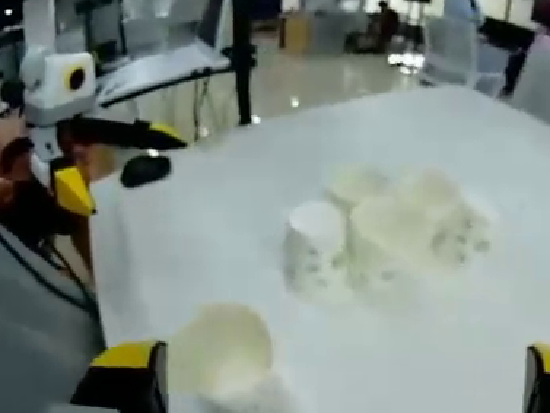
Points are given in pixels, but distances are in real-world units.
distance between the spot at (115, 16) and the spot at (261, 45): 299.2 centimeters
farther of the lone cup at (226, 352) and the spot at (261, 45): the spot at (261, 45)
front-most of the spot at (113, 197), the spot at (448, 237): the spot at (448, 237)
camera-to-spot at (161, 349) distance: 10.9 centimeters
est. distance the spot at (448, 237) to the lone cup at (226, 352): 25.2 centimeters
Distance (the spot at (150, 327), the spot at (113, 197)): 28.3 centimeters
